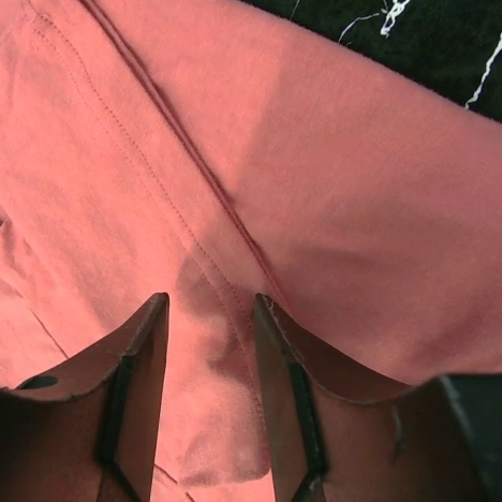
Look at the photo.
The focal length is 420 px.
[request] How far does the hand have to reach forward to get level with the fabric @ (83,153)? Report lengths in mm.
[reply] 55 mm
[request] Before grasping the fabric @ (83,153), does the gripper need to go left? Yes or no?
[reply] Yes
